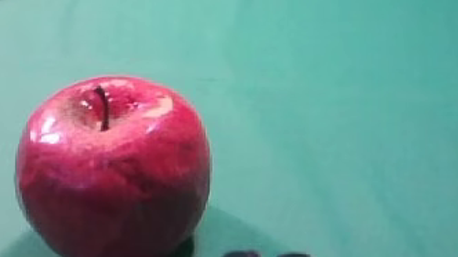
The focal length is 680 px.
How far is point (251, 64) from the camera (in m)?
0.420
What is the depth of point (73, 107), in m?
0.275
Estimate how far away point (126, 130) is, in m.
0.260
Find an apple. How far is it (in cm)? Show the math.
Position in the image: (113, 152)
Opposite edges: (15, 172), (210, 172)
Apparent size = 210 - 15 = 195 px
Physical size ≈ 7.6 cm
Depth = focal length * physical size / apparent size = 680 * 7.6 / 195 = 26.5 cm
